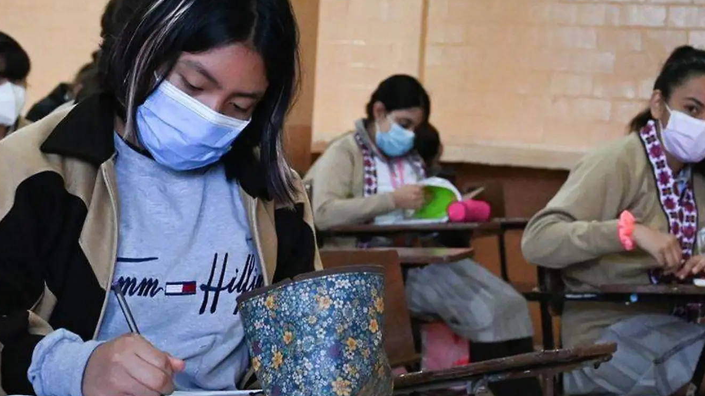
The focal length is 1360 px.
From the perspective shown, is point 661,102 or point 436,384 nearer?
point 436,384

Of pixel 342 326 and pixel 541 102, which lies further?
pixel 541 102

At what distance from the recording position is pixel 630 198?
3814mm

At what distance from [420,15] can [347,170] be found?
85.1 inches

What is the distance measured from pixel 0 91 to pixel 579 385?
241 centimetres

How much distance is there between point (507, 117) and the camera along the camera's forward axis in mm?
7736

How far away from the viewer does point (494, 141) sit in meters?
7.74

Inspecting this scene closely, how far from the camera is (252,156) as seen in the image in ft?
7.01

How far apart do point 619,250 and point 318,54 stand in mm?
4442

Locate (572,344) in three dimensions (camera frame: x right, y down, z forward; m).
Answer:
(0.60, 0.40, 3.74)

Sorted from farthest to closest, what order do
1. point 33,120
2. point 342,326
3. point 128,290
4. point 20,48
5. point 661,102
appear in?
1. point 33,120
2. point 20,48
3. point 661,102
4. point 128,290
5. point 342,326

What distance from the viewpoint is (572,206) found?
371 cm

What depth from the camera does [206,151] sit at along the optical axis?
6.54 feet

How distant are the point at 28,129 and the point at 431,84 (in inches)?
237

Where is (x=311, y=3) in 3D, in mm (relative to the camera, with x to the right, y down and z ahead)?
(-171, -816, 5701)

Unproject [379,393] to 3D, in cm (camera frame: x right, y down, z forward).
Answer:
(3, 23, 161)

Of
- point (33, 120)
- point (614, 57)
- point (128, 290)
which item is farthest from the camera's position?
point (614, 57)

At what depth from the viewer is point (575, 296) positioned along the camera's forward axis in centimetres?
347

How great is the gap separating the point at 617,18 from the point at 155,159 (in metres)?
5.80

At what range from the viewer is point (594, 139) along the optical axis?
298 inches

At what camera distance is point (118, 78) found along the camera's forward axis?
1983 mm

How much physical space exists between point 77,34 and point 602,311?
564 cm

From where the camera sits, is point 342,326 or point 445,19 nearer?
point 342,326
